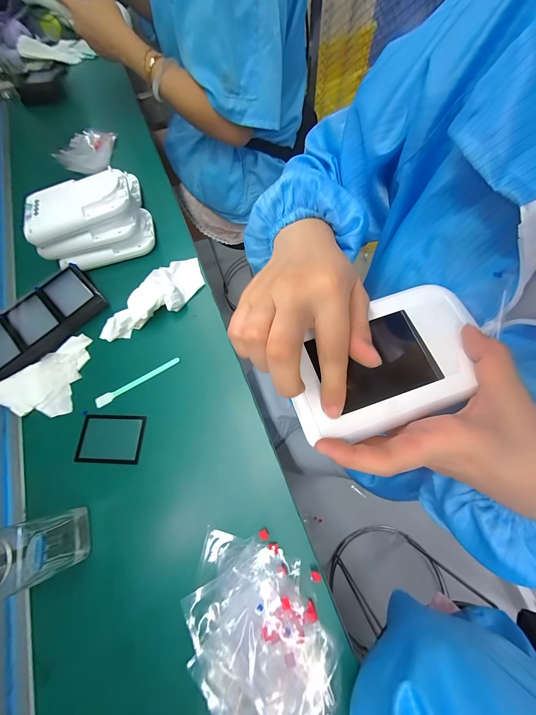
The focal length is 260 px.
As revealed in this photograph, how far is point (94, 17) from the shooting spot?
416 mm

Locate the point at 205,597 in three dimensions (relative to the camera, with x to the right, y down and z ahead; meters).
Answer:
(-0.061, 0.233, 0.250)

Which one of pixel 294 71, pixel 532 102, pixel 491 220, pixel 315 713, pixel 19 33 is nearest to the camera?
pixel 532 102

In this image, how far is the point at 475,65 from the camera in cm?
15.6

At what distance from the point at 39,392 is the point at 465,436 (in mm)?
471

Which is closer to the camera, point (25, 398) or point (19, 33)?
point (25, 398)

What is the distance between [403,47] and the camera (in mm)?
210

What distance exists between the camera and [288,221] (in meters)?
0.214

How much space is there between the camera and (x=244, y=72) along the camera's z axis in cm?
40.5

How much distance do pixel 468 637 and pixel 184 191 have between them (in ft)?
3.057

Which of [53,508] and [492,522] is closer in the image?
[492,522]

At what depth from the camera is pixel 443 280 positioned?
207 mm

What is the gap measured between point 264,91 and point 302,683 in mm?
742

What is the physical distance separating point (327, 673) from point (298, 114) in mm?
913

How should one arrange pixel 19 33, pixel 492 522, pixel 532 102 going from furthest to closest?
pixel 19 33, pixel 492 522, pixel 532 102

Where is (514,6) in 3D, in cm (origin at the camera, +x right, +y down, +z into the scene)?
(13.1, -18.7, 13.7)

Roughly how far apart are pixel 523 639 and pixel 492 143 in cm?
58.3

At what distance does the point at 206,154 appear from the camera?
613 mm

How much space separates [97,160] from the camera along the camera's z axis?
51.8 centimetres

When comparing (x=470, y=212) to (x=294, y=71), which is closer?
(x=470, y=212)

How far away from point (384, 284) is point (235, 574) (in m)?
0.326

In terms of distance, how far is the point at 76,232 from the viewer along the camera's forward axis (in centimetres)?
37.2

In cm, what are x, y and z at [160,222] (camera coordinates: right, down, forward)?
(-25.6, -32.3, 61.6)
